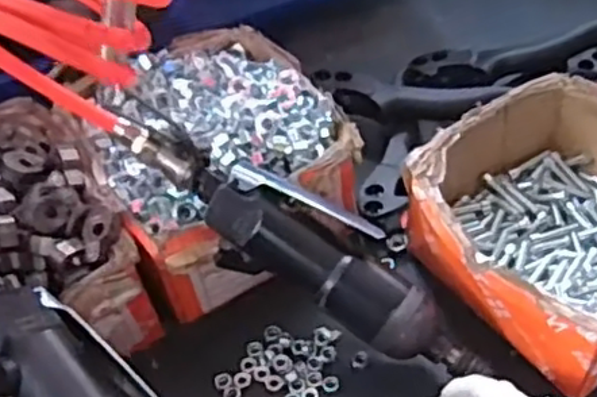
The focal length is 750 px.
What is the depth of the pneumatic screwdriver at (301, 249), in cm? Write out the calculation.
Opposite edges: (121, 121), (487, 374)
True size parallel to the image plane ≈ 24.3 cm
Size in pixels = sqrt((487 - 121)^2 + (374 - 121)^2) = 445 px
Distance = focal length * true size / size in pixels = 750 * 24.3 / 445 = 41.0 cm
